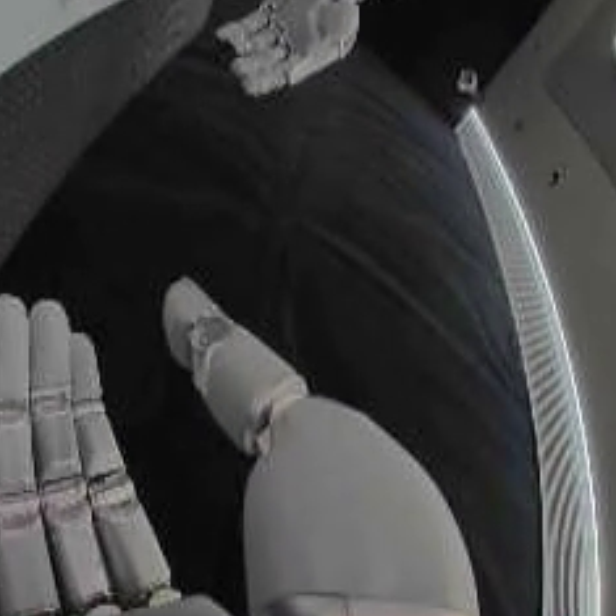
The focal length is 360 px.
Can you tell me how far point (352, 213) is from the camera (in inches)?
47.53

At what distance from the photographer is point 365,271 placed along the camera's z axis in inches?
43.57

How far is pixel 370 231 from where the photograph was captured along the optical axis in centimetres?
121.9

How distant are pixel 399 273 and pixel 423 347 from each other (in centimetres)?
21.4

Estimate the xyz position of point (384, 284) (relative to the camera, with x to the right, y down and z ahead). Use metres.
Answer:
(0.239, -0.062, 1.130)

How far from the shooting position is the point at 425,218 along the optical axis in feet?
4.91

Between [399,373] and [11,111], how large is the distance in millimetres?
960

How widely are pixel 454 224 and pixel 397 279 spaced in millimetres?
660

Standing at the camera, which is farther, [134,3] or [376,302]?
[376,302]

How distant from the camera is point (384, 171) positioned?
57.85 inches

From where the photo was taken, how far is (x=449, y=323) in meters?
1.25

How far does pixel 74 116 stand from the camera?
0.931 feet

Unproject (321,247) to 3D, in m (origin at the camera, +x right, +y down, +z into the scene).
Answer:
(0.039, -0.134, 0.999)

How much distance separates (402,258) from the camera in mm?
1255

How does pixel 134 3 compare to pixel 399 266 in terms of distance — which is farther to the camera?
pixel 399 266

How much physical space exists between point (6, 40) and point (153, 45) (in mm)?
299

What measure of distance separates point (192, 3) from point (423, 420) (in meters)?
0.92

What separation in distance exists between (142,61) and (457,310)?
1230mm

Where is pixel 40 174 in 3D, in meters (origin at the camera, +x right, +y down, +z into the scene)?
(-0.240, -0.117, 0.261)

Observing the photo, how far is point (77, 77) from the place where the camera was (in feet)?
0.85
